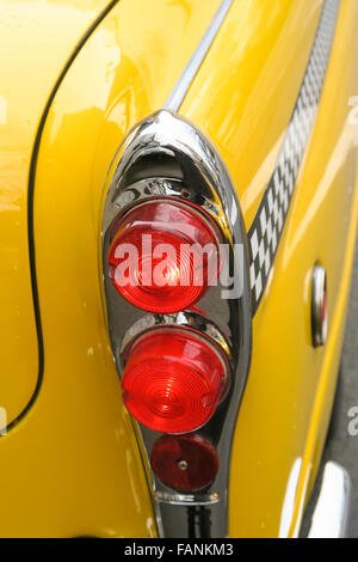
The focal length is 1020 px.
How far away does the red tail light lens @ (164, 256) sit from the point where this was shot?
89.1 cm.

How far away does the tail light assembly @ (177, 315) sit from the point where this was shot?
92.6 cm.

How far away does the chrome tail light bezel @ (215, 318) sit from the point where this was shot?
93.0 cm.

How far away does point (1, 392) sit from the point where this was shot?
100.7 cm.

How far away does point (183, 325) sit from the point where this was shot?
93.1 cm.

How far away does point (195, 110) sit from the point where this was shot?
98.3 cm.

